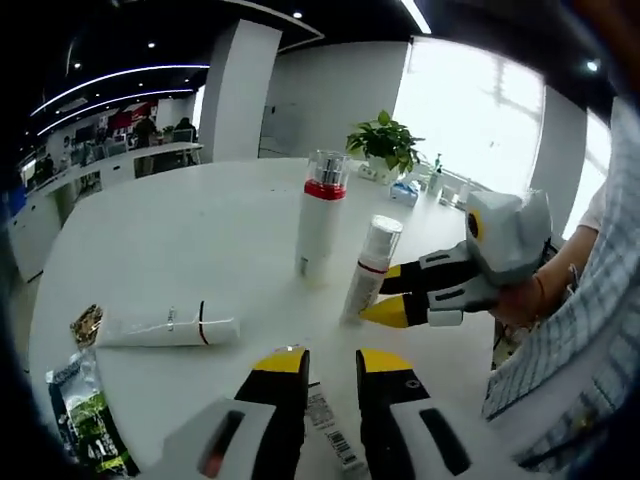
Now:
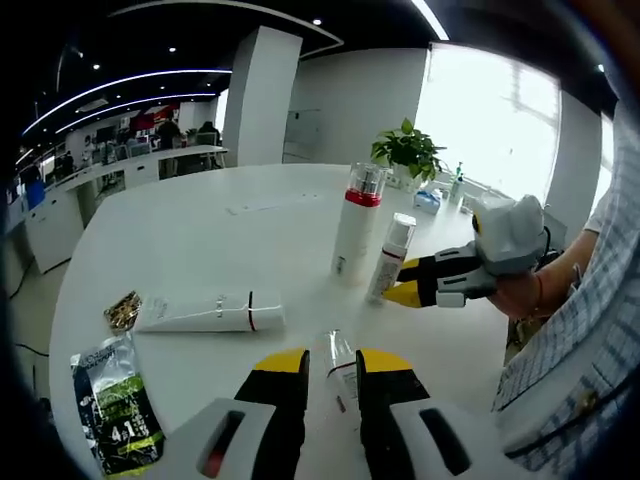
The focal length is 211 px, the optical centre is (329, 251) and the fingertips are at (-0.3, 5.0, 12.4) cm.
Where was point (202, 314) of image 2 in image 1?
[154, 328]
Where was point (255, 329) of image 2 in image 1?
[208, 343]
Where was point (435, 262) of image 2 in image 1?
[420, 269]
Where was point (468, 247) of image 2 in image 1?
[458, 249]
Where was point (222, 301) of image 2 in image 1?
[173, 314]
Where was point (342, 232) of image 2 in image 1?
[303, 230]
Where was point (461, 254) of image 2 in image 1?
[452, 258]
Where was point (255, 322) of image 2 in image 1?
[207, 336]
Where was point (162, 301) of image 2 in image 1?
[117, 315]
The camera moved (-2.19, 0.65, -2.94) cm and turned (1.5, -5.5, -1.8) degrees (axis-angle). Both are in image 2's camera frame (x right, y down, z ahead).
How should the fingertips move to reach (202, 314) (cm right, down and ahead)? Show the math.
In image 1: (154, 328)
Lens distortion: too large to triangulate
Depth by eye ≈ 18.0 cm
Right of the camera ≈ -13.0 cm
Down from the camera ≈ 6.4 cm
Offset = (right, down, depth) - fingertips = (-13.0, 6.4, 18.0) - (-0.3, 5.0, 12.4) = (-12.7, 1.4, 5.6) cm
If I closed now, would that point be between the fingertips? no
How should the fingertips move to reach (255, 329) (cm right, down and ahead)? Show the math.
In image 1: (208, 343)
Lens distortion: too large to triangulate
Depth by eye ≈ 19.4 cm
Right of the camera ≈ -7.5 cm
Down from the camera ≈ 7.9 cm
Offset = (right, down, depth) - fingertips = (-7.5, 7.9, 19.4) - (-0.3, 5.0, 12.4) = (-7.2, 2.9, 7.0) cm
If I closed now, would that point be between the fingertips? no
